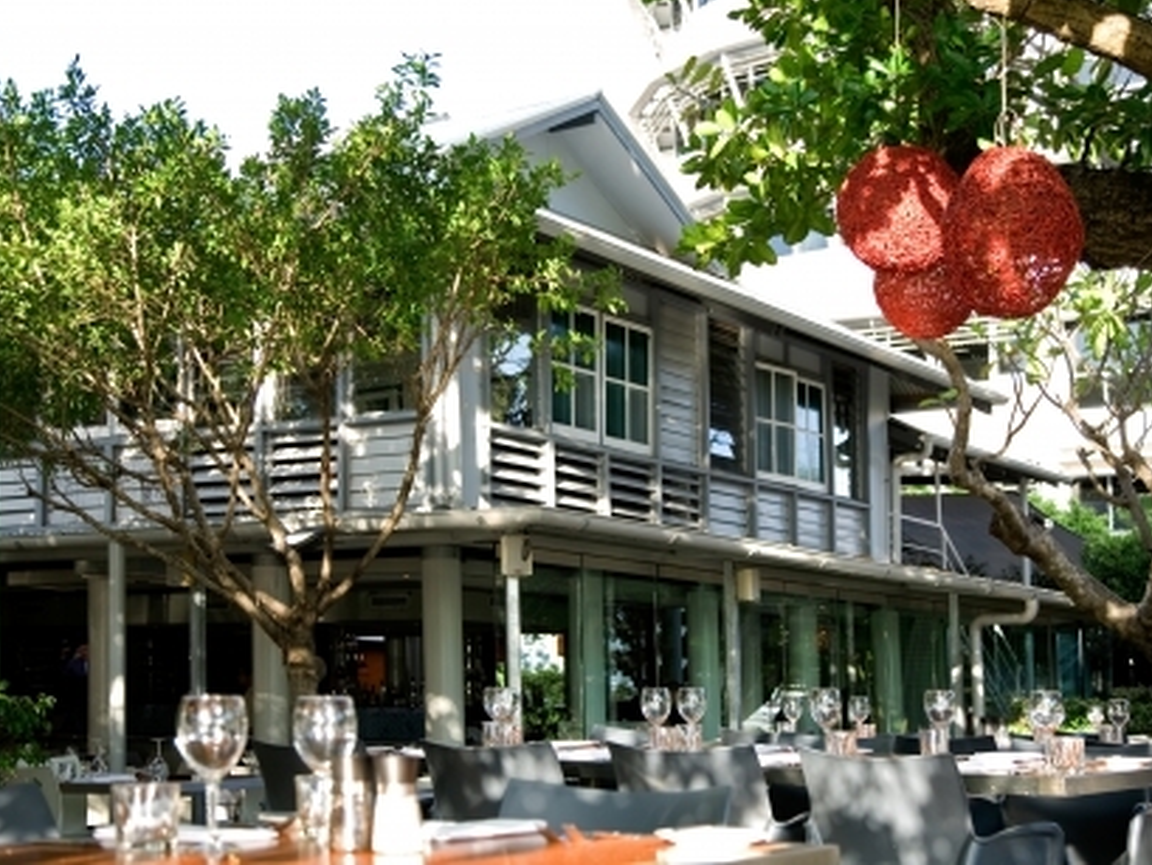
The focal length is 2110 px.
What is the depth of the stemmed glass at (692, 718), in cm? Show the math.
Opposite edges: (689, 686), (697, 749)
Actual size ≈ 34.9 cm
Apparent size = √((697 − 689)² + (749 − 686)²) = 64 px
Distance = focal length × actual size ÷ apparent size = 2110 × 34.9 ÷ 64 = 1150.6 cm
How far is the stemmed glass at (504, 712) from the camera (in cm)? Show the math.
Opposite edges: (501, 686), (501, 746)
Actual size ≈ 32.8 cm
Apparent size = 746 − 686 = 60 px
Distance = focal length × actual size ÷ apparent size = 2110 × 32.8 ÷ 60 = 1153.5 cm
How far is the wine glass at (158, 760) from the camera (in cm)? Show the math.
Opposite edges: (156, 737), (156, 781)
Actual size ≈ 21.4 cm
Apparent size = 781 − 737 = 44 px
Distance = focal length × actual size ÷ apparent size = 2110 × 21.4 ÷ 44 = 1026.2 cm
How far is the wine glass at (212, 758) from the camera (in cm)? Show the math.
Opposite edges: (229, 693), (209, 856)
Actual size ≈ 32.7 cm
Apparent size = √((229 − 209)² + (856 − 693)²) = 164 px
Distance = focal length × actual size ÷ apparent size = 2110 × 32.7 ÷ 164 = 420.7 cm
